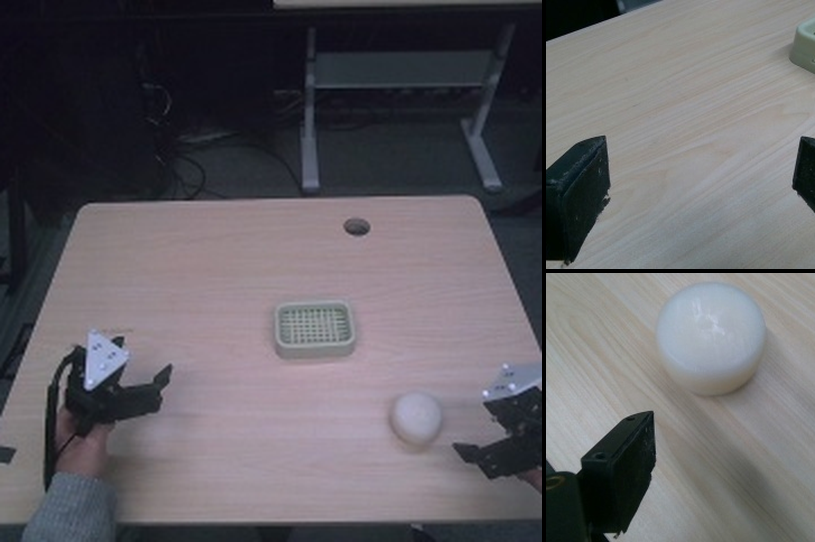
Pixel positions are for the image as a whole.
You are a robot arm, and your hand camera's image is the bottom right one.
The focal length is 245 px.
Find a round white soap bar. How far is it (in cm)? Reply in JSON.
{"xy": [711, 337], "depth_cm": 13.3}
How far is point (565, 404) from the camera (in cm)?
16.3
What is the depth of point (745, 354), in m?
0.13
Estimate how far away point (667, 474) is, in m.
0.15
